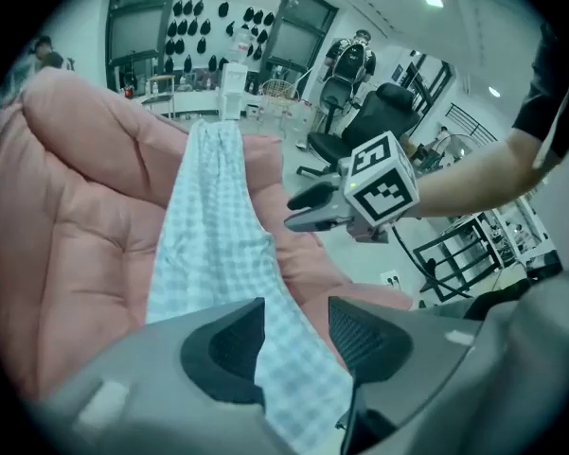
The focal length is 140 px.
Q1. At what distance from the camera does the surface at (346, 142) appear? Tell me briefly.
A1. Somewhere near 1.12 m.

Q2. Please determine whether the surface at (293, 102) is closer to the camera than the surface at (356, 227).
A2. No

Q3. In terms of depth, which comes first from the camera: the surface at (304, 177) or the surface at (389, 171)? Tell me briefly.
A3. The surface at (389, 171) is closer to the camera.

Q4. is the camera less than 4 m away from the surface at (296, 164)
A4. Yes

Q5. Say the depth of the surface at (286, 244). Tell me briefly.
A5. The camera is 0.44 m from the surface at (286, 244).

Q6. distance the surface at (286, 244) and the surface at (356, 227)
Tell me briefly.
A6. About 0.27 m apart.

